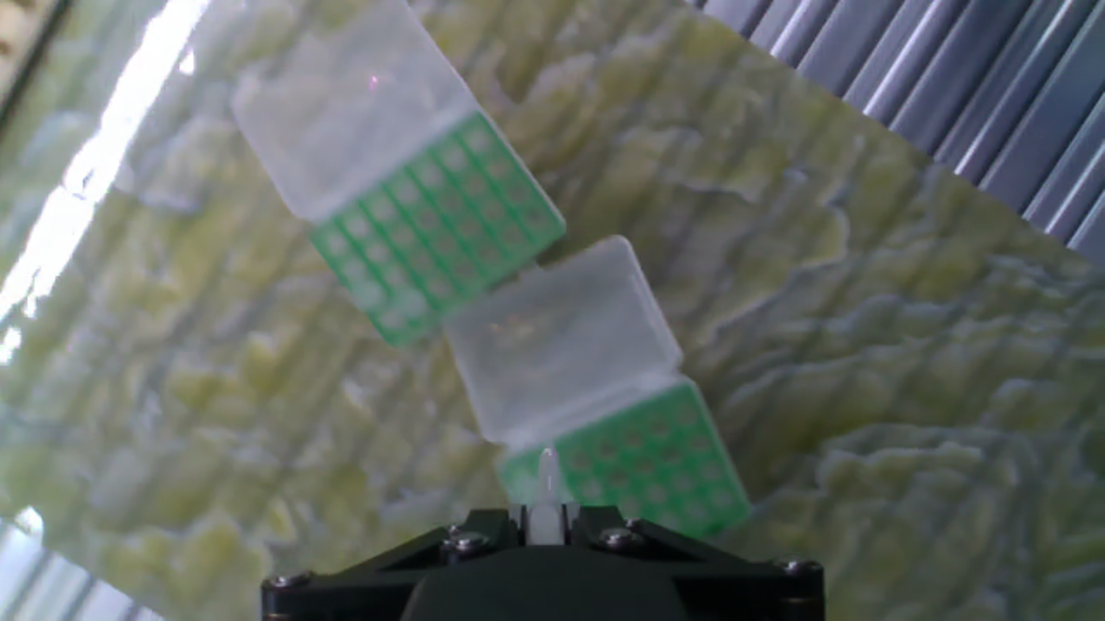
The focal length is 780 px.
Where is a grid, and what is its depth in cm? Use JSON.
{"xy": [458, 218], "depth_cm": 43.8}
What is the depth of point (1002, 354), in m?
0.572
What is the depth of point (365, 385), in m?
0.583
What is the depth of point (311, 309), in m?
0.579
